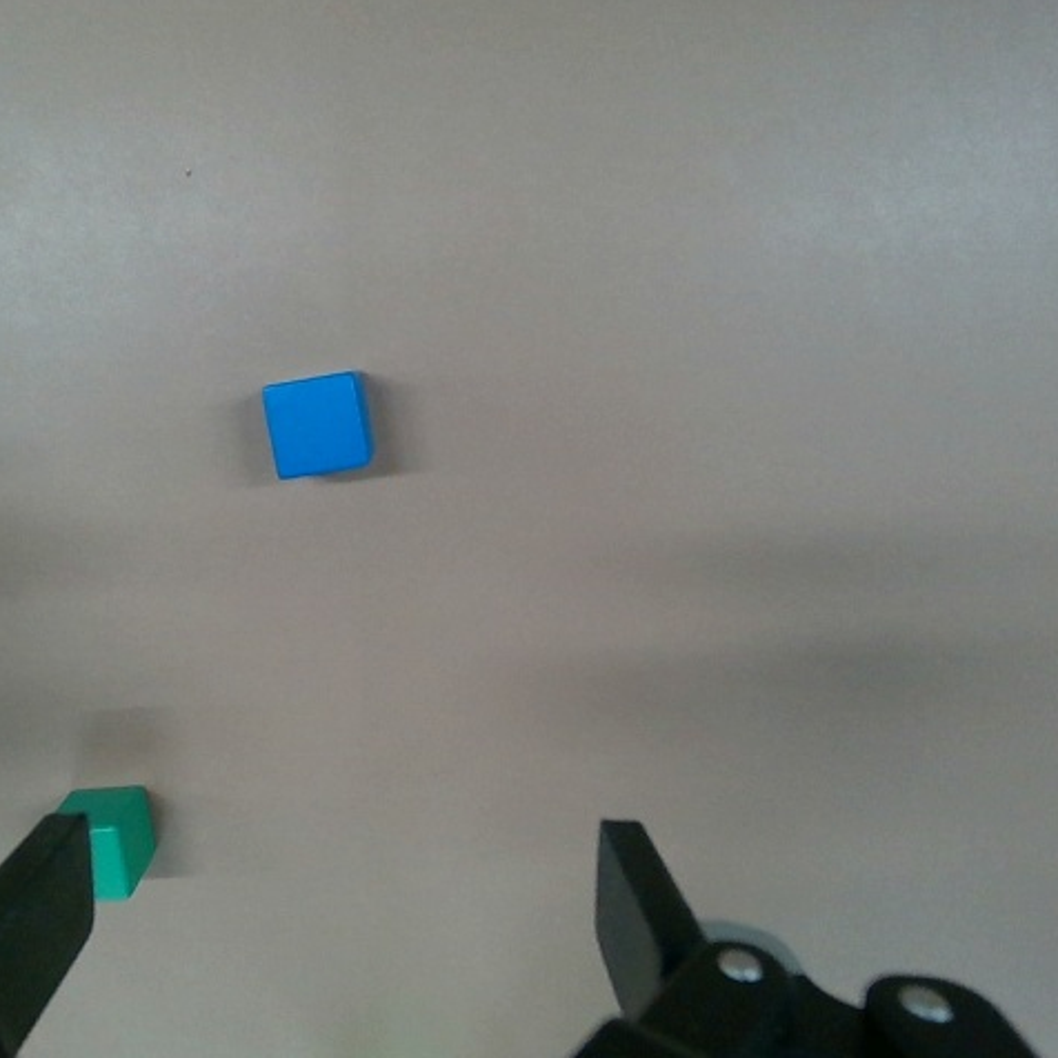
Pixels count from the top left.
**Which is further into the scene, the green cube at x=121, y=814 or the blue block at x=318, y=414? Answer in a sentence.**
My answer is the green cube.

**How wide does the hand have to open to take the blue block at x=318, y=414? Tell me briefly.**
Probably around 0.051 meters.

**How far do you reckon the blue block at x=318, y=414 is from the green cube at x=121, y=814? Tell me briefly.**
Roughly 0.276 meters.

